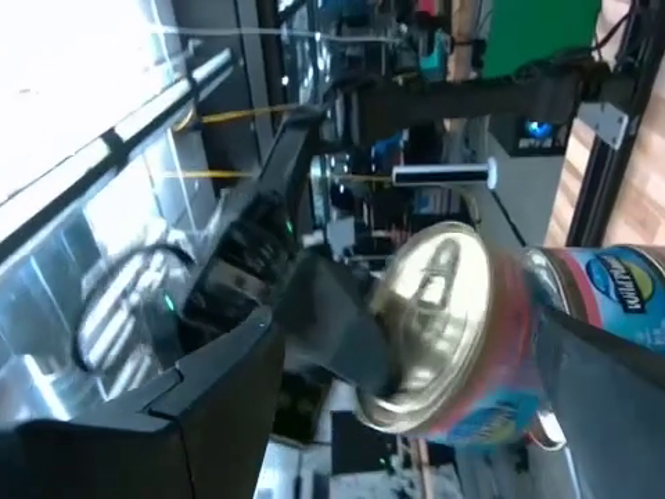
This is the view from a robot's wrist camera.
<question>Range to the gold pull-tab lid at (435, 322)?
A. 0.33 m
B. 0.17 m</question>
<answer>B</answer>
<question>The surface at (232, 161) is how far from the camera?
A. 4.86 m
B. 1.22 m
C. 2.43 m
D. 0.61 m</question>
<answer>A</answer>
<question>Which of the two, the surface at (21, 313) or the surface at (401, 230), is further from the camera?
A. the surface at (401, 230)
B. the surface at (21, 313)</question>
<answer>A</answer>
<question>camera to the surface at (83, 248) distance pls
A. 3.38 m
B. 9.77 m
C. 5.75 m
D. 16.61 m</question>
<answer>A</answer>
<question>the camera and the surface at (545, 129) more than 1 m apart?
A. No
B. Yes</question>
<answer>B</answer>
